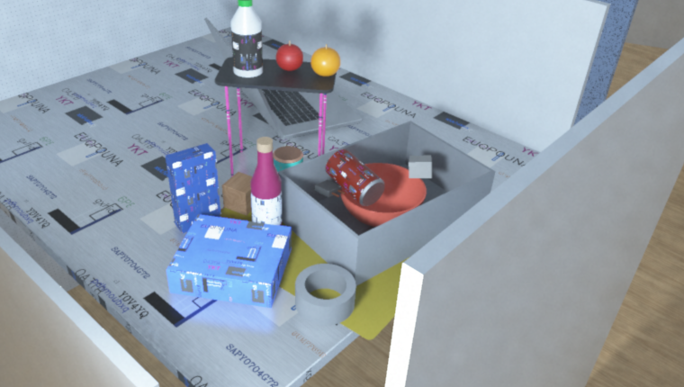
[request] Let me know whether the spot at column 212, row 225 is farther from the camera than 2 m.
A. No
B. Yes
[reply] A
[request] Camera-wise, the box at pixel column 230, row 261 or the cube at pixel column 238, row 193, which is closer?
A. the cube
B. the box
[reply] B
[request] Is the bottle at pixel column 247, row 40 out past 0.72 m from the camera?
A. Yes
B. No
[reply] A
